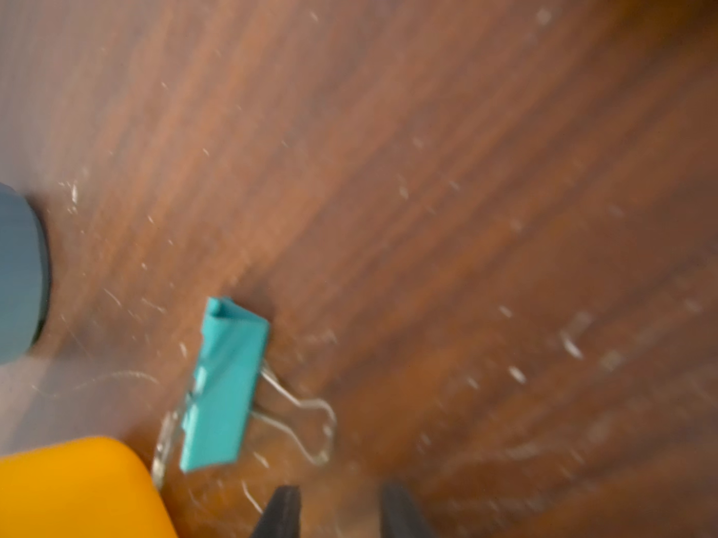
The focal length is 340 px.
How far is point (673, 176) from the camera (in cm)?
6.9
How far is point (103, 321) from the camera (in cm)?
18.3
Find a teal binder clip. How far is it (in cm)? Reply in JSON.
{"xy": [211, 415], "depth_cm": 11.9}
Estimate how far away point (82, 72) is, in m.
0.190
